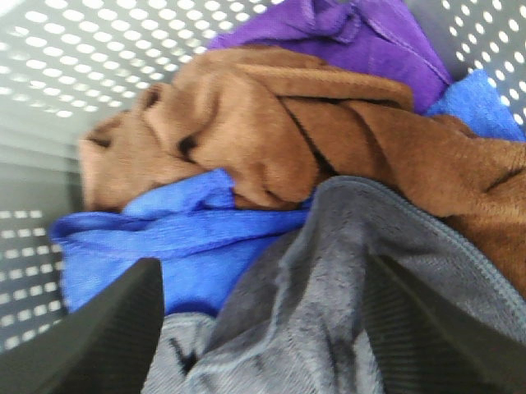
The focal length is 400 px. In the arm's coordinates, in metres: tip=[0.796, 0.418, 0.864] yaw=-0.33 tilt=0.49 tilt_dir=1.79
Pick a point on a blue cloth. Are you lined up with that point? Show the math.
Blue cloth: at (165, 238)
Going straight down, the gripper lands at: (276, 273)
Offset right in the image ≈ -0.062 m
Offset up in the image ≈ 0.007 m
Image right, in the arm's axes = (cos(yaw), sin(yaw)) = (cos(-0.33), sin(-0.33)) = (0.946, -0.324)
Image up, in the arm's axes = (-sin(yaw), cos(yaw)) = (0.324, 0.946)
Move = offset right · image right + offset up · image up = -0.062 · (0.946, -0.324) + 0.007 · (0.324, 0.946) = (-0.056, 0.027) m
New position = tip + move = (0.796, 0.418) + (-0.056, 0.027) = (0.740, 0.445) m
Distance to move = √((-0.056)² + 0.027²) = 0.062 m
Lined up (within 0.02 m)? 0.062 ≥ 0.02, so no
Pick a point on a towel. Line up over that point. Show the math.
Towel: at (353, 238)
Going straight down, the gripper lands at: (276, 273)
Offset right in the image ≈ 0.024 m
Offset up in the image ≈ 0.007 m
Image right, in the arm's axes = (cos(yaw), sin(yaw)) = (cos(-0.33), sin(-0.33)) = (0.946, -0.324)
Image up, in the arm's axes = (-sin(yaw), cos(yaw)) = (0.324, 0.946)
Move = offset right · image right + offset up · image up = 0.024 · (0.946, -0.324) + 0.007 · (0.324, 0.946) = (0.025, -0.001) m
New position = tip + move = (0.796, 0.418) + (0.025, -0.001) = (0.821, 0.417) m
Distance to move = √(0.025² + (-0.001)²) = 0.025 m
Lined up before moving (within 0.02 m)? 0.025 ≥ 0.02, so no
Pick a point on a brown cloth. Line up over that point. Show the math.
Brown cloth: at (271, 132)
Going straight down, the gripper lands at: (276, 273)
Offset right in the image ≈ -0.012 m
Offset up in the image ≈ 0.056 m
Image right, in the arm's axes = (cos(yaw), sin(yaw)) = (cos(-0.33), sin(-0.33)) = (0.946, -0.324)
Image up, in the arm's axes = (-sin(yaw), cos(yaw)) = (0.324, 0.946)
Move = offset right · image right + offset up · image up = -0.012 · (0.946, -0.324) + 0.056 · (0.324, 0.946) = (0.007, 0.057) m
New position = tip + move = (0.796, 0.418) + (0.007, 0.057) = (0.803, 0.475) m
Distance to move = √(0.007² + 0.057²) = 0.057 m
Lined up before moving (within 0.02 m)? 0.057 ≥ 0.02, so no
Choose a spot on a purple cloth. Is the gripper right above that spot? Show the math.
Purple cloth: at (370, 42)
Going straight down, the gripper lands at: (276, 273)
Offset right in the image ≈ 0.032 m
Offset up in the image ≈ 0.113 m
Image right, in the arm's axes = (cos(yaw), sin(yaw)) = (cos(-0.33), sin(-0.33)) = (0.946, -0.324)
Image up, in the arm's axes = (-sin(yaw), cos(yaw)) = (0.324, 0.946)
Move = offset right · image right + offset up · image up = 0.032 · (0.946, -0.324) + 0.113 · (0.324, 0.946) = (0.067, 0.097) m
New position = tip + move = (0.796, 0.418) + (0.067, 0.097) = (0.863, 0.515) m
Distance to move = √(0.067² + 0.097²) = 0.118 m
Lined up (within 0.02 m)? 0.118 ≥ 0.02, so no
